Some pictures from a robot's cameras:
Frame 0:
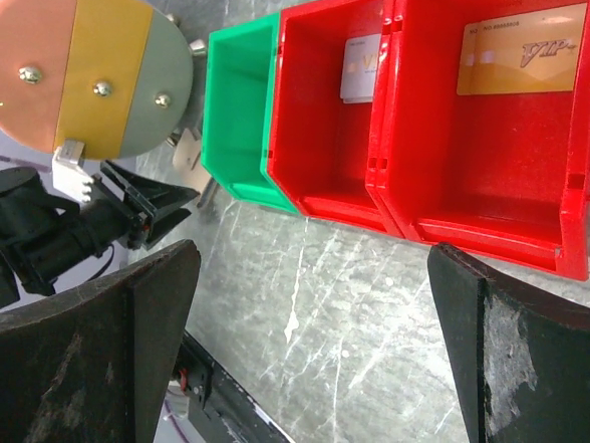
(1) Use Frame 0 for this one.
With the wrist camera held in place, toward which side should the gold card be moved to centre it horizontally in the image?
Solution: left
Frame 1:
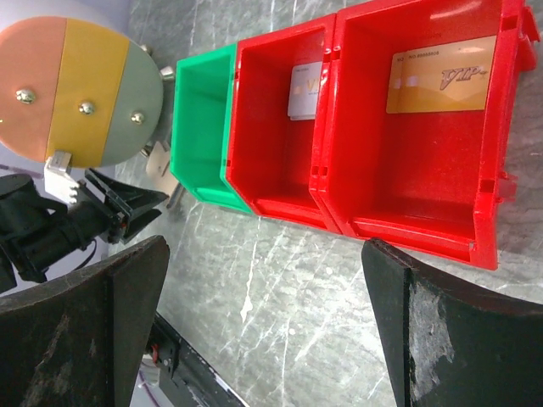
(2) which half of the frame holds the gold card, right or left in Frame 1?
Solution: right
